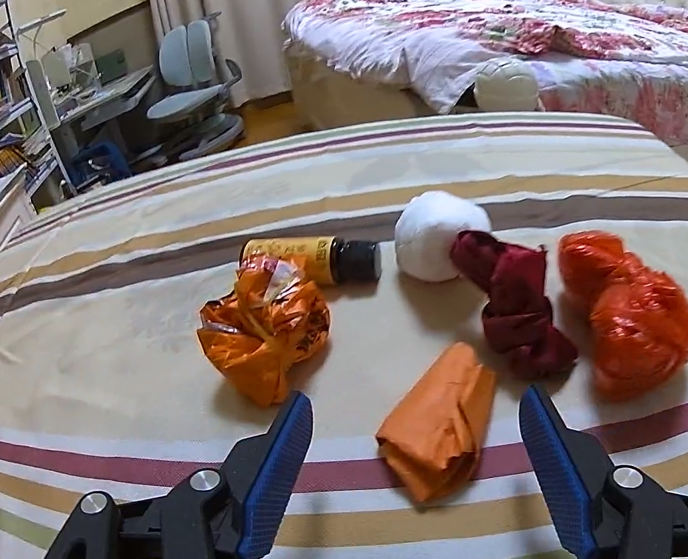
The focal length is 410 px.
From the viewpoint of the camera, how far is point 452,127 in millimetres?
332

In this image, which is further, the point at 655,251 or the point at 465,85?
the point at 465,85

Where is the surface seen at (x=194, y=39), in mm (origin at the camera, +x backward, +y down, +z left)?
(-1919, -1338, 900)

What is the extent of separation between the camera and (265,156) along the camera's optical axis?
1.167 ft

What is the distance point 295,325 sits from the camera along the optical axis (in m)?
0.156

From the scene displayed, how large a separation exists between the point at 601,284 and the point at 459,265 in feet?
0.182

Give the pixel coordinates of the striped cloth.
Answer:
(75, 281)

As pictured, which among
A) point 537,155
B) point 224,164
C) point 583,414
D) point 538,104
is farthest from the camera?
point 538,104

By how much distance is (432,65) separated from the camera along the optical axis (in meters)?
0.573

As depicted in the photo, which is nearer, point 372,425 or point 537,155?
point 372,425

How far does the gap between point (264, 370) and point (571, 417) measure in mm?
115

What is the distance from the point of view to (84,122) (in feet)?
5.238

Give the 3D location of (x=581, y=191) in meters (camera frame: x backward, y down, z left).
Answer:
(-0.228, -0.059, -0.151)

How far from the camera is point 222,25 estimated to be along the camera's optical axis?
2.185 meters

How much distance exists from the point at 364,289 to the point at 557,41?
643 mm

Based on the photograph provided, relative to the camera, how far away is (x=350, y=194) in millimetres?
270

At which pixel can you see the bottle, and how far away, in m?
[313,258], 0.194 m

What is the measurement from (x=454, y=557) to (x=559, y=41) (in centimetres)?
74.5

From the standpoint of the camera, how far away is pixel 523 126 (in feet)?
1.044
